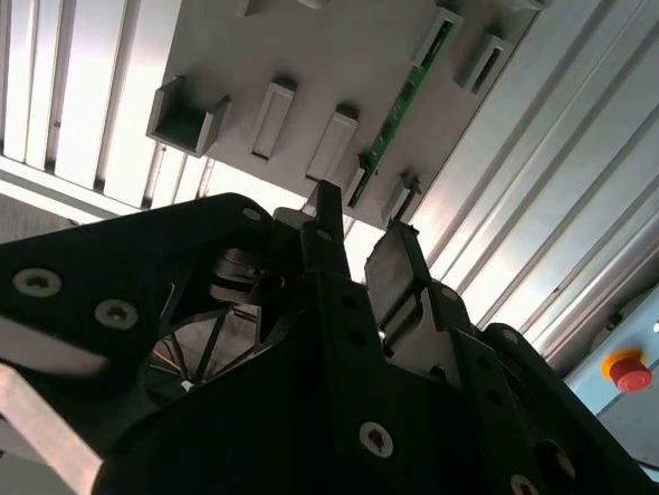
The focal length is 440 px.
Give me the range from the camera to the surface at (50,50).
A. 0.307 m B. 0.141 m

A

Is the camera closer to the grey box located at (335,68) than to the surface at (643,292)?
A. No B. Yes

B

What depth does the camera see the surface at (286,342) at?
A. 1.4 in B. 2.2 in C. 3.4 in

C

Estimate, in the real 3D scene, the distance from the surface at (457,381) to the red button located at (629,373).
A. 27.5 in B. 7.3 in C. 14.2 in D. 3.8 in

C

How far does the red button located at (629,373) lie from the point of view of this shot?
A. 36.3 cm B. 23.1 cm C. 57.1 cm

A

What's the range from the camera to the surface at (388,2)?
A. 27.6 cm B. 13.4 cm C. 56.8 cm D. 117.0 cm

A

